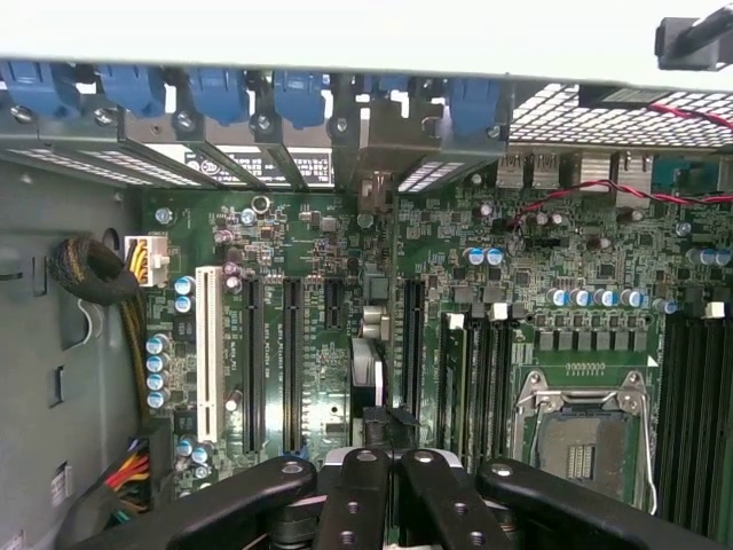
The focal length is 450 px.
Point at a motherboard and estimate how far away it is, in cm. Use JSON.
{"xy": [502, 321], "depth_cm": 22.7}
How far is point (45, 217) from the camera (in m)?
0.160
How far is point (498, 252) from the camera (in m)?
0.227
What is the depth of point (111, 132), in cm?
11.6
